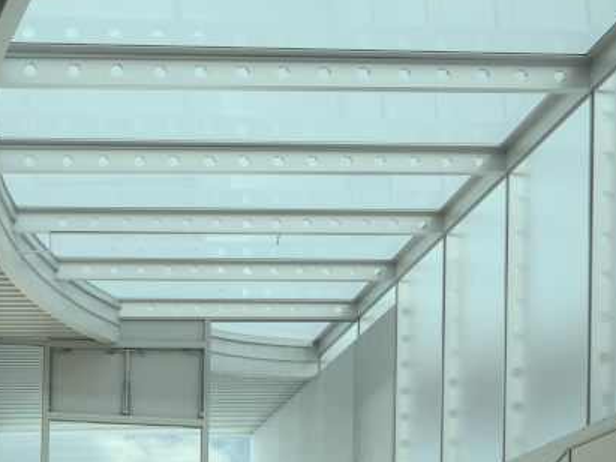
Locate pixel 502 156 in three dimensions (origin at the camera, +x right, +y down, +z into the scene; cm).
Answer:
(170, -58, 1218)

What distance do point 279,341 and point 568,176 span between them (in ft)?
21.4

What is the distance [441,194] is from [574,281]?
308cm

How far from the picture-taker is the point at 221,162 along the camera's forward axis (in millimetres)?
11596

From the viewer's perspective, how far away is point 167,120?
36.3 ft

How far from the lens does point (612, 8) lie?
9.83 meters

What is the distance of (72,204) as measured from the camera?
1282cm

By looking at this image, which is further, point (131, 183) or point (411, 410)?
point (411, 410)

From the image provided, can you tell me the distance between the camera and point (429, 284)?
1406 centimetres

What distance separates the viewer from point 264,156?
11698 mm

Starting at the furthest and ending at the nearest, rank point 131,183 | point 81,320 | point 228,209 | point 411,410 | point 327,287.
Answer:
point 327,287 → point 81,320 → point 411,410 → point 228,209 → point 131,183

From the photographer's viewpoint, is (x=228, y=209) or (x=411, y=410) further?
(x=411, y=410)

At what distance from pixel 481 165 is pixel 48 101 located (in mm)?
4145

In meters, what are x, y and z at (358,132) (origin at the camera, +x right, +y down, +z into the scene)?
(0.41, -0.76, 11.62)

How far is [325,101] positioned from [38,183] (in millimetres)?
2931

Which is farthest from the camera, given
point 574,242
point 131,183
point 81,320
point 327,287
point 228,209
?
point 327,287

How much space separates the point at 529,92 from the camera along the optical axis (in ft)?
34.4

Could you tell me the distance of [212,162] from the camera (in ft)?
39.4

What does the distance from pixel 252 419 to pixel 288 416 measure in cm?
46

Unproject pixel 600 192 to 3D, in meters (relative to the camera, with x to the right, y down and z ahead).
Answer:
(2.13, -0.23, 10.13)

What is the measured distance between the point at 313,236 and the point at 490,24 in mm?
4740

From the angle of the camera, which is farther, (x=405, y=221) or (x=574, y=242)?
(x=405, y=221)

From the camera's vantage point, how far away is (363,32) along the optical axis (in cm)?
985
